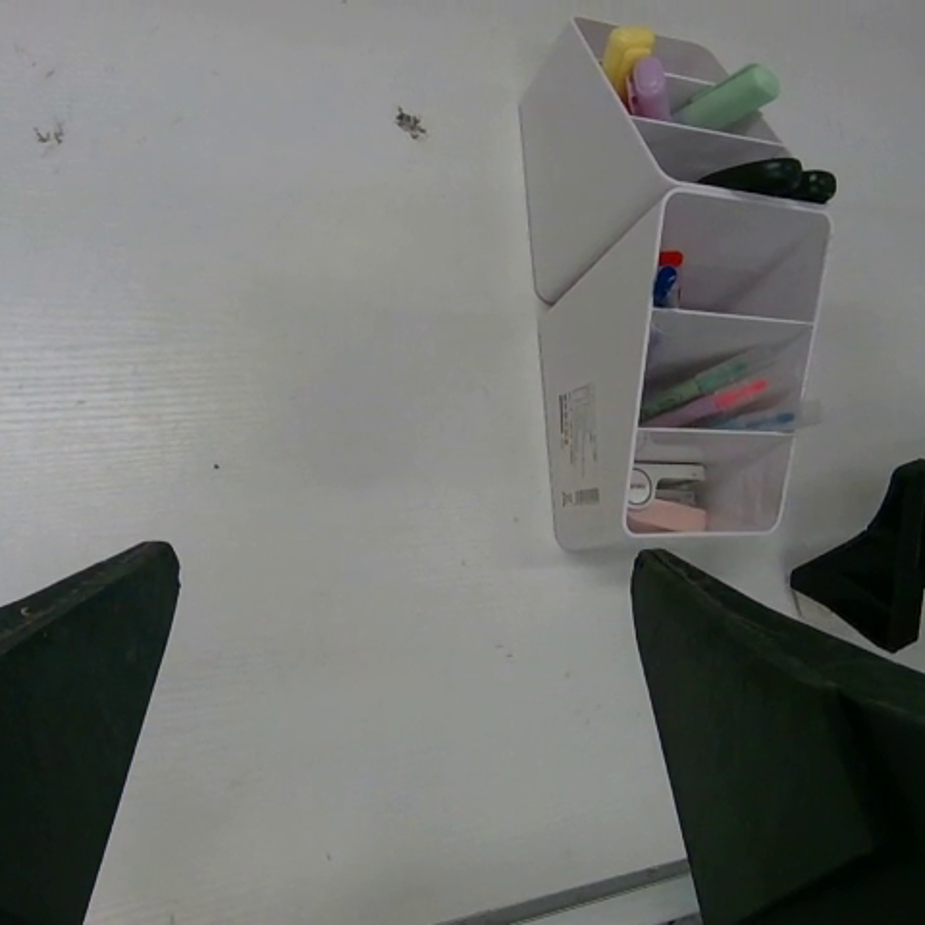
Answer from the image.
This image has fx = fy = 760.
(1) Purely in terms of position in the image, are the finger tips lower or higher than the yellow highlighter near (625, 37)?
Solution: Lower.
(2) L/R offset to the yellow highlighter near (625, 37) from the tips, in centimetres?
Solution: 10.0 cm right.
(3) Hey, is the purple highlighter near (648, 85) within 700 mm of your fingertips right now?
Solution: Yes.
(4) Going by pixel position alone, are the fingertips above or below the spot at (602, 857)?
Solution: Above.
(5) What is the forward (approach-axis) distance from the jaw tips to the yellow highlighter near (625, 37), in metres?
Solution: 0.315 m.
